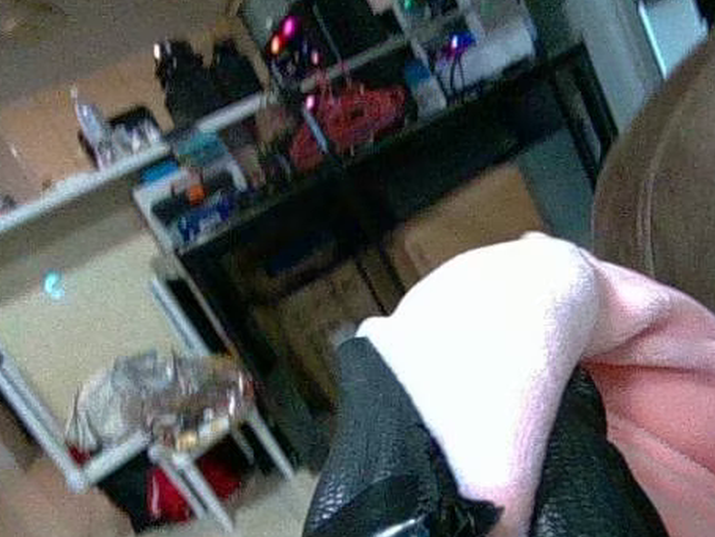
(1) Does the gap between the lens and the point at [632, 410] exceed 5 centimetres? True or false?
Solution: True
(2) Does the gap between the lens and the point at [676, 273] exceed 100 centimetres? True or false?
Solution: False
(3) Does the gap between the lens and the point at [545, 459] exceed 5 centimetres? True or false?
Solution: True
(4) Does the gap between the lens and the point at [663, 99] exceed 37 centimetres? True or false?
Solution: True
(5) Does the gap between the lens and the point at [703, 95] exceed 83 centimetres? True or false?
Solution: False
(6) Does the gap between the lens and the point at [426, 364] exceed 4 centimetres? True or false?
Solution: True
